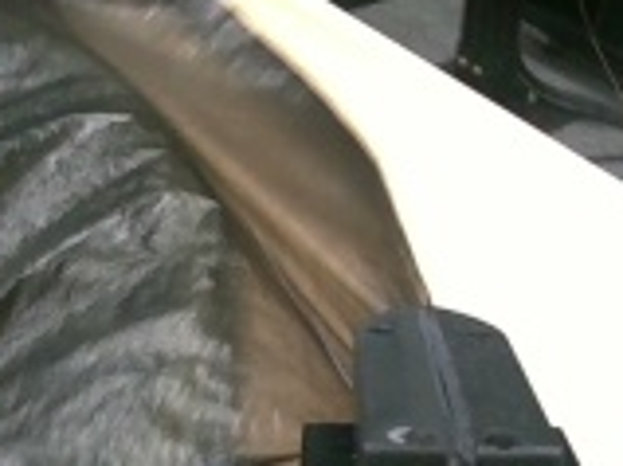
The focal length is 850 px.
**How far away does the spot at 558,115 sit from the point where this was shot? In m, please. Number only.**
1.709

**Estimate how far from the lens the spot at 448,115 is. In m, please. Number only.**
0.502

**Relative to the camera, is the spot at 440,440 nearer than the spot at 374,88?**
yes

**Say which is more distant from the camera: the spot at 464,162 or the spot at 597,307.**
spot at 464,162

**the depth at the spot at 393,174? In m, please. Number only.**
0.460

